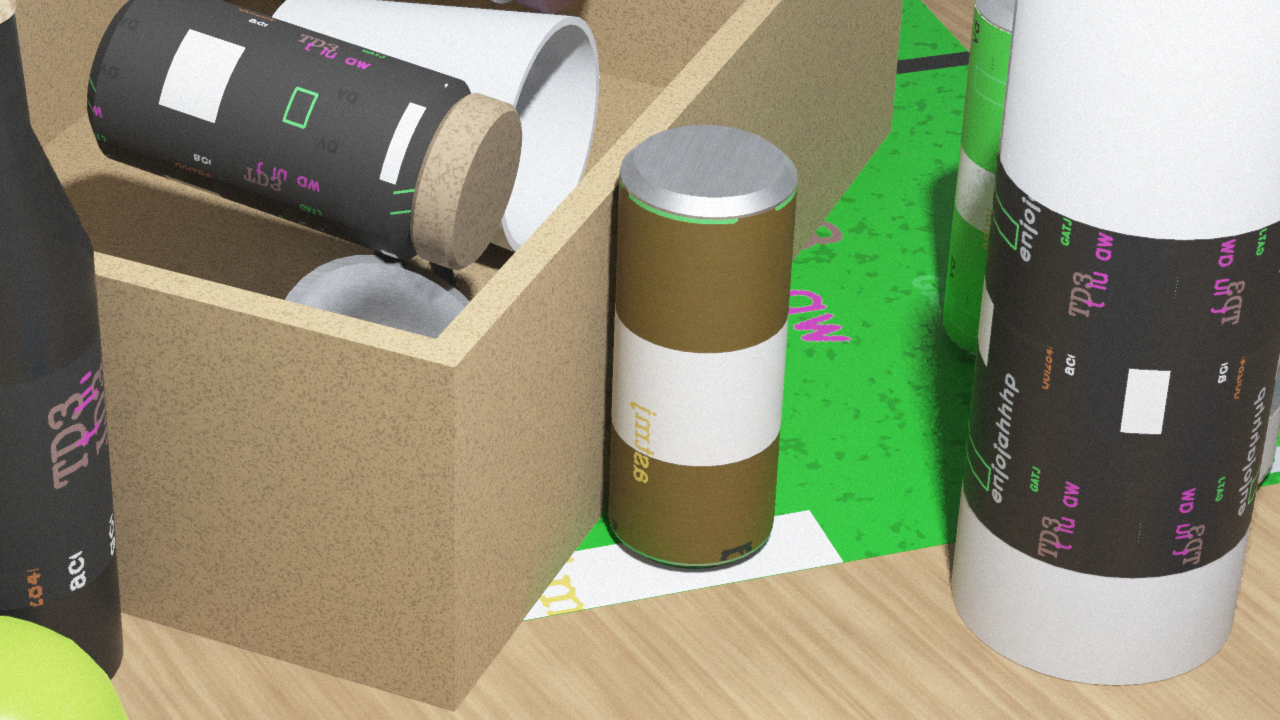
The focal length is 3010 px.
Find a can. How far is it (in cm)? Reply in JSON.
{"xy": [700, 343], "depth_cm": 89.8}
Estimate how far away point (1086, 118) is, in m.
0.812
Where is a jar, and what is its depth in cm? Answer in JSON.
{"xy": [305, 128], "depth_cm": 94.8}
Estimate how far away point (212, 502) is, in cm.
88.2
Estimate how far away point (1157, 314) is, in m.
0.835
